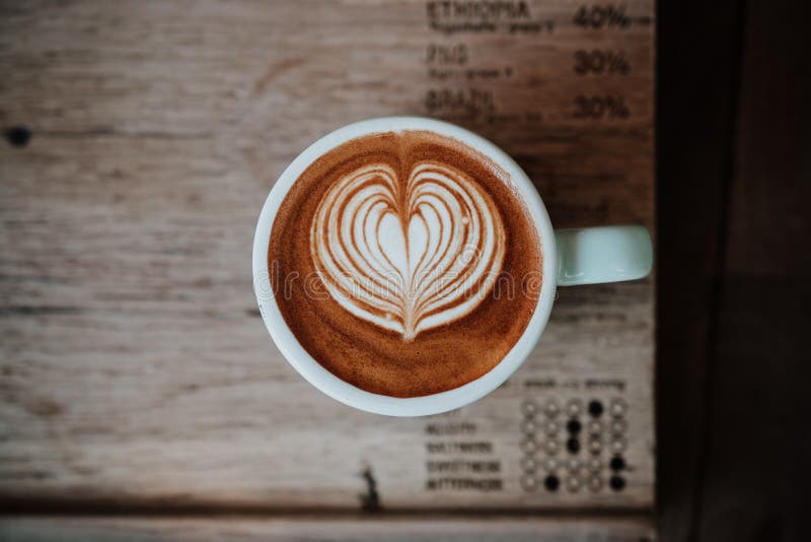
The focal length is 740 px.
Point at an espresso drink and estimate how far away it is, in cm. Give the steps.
Pixel: (406, 263)
Edges: (280, 210), (531, 316)
Span in the image = √((531 − 280)² + (316 − 210)²) = 272 px
Real span ≈ 8.6 cm
Depth = focal length × real span ÷ span in the image = 740 × 8.6 ÷ 272 = 23.4 cm
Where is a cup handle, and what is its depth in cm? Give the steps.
Pixel: (602, 255)
Edges: (558, 258), (652, 250)
Span in the image = √((652 − 558)² + (258 − 250)²) = 94 px
Real span ≈ 2.8 cm
Depth = focal length × real span ÷ span in the image = 740 × 2.8 ÷ 94 = 22.0 cm
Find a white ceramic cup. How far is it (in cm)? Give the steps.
Pixel: (555, 248)
Edges: (256, 293), (652, 251)
Span in the image = √((652 − 256)² + (293 − 251)²) = 398 px
Real span ≈ 11.9 cm
Depth = focal length × real span ÷ span in the image = 740 × 11.9 ÷ 398 = 22.1 cm
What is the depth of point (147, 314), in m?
0.269
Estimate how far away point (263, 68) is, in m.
0.267
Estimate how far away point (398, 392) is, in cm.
22.7
